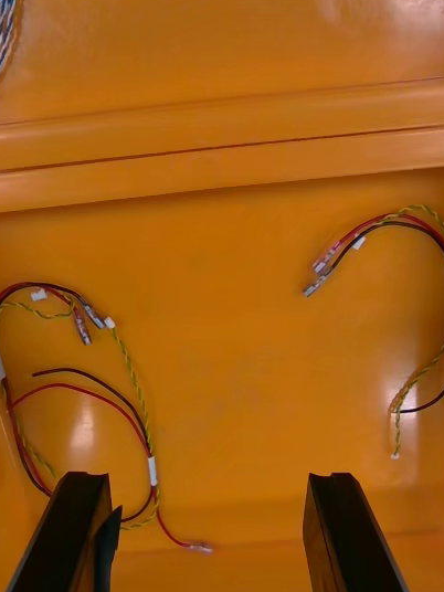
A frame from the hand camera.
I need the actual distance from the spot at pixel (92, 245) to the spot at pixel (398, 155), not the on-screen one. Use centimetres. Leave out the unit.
16.1

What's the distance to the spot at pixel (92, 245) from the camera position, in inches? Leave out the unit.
9.5

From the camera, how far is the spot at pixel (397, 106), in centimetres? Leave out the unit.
16.2

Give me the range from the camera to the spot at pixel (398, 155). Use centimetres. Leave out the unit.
16.8

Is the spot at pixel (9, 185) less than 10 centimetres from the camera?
no

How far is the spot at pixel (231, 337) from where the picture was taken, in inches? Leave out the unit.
10.5

